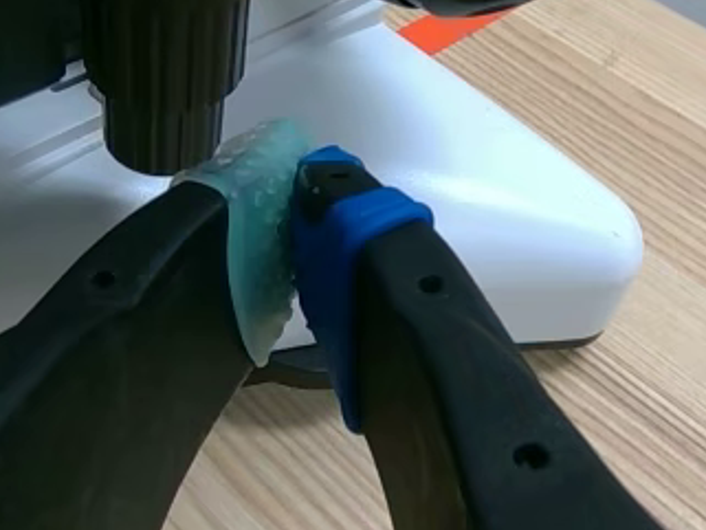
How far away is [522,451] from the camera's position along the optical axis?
72mm

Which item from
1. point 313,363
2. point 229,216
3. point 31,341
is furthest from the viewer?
point 313,363

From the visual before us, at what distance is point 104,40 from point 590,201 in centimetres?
14.0

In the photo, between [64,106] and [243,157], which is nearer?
[243,157]

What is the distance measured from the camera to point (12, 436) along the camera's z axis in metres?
0.071

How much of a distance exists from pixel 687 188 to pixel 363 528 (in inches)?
6.96

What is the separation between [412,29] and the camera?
1.130 feet

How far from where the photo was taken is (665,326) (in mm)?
262

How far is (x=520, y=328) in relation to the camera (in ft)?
0.755

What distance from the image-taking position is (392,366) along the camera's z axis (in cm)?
9.2

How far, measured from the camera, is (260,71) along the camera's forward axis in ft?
0.705

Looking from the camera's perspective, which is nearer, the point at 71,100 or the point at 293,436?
the point at 71,100

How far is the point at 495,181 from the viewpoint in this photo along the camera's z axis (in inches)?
8.64

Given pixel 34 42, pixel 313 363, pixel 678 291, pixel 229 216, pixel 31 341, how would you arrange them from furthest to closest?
1. pixel 678 291
2. pixel 313 363
3. pixel 34 42
4. pixel 229 216
5. pixel 31 341

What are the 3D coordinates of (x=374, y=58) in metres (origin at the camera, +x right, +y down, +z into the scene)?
(0.006, -0.056, 0.230)

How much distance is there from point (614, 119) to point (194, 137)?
0.727ft

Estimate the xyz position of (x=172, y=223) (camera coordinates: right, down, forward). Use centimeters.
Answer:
(-2.1, -0.5, 10.2)

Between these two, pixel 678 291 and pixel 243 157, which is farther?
pixel 678 291

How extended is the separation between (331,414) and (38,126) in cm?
10.2

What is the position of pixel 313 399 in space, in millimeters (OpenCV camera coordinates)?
(-10, 34, 230)

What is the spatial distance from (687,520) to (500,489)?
0.176m

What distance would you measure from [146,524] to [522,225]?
138 millimetres

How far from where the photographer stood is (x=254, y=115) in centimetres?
20.7
